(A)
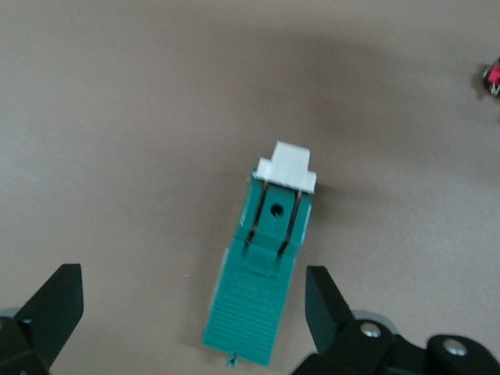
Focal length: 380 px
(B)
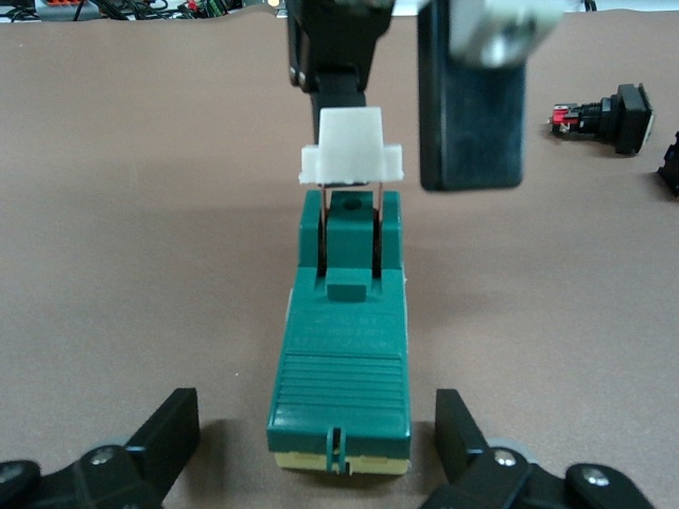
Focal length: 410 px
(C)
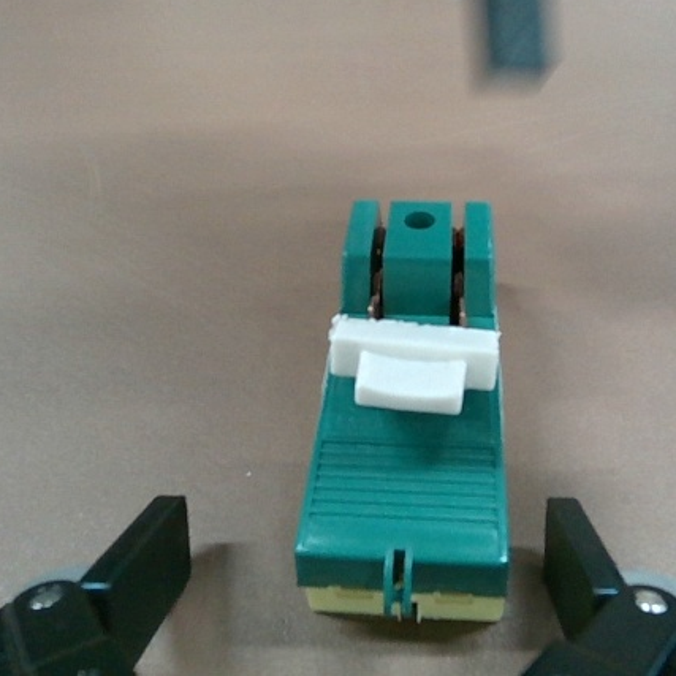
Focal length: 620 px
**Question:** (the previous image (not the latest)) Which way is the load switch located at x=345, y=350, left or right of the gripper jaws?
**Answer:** Right.

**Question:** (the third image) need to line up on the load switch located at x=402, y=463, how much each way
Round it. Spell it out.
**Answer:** Right by zero inches, up by one inch.

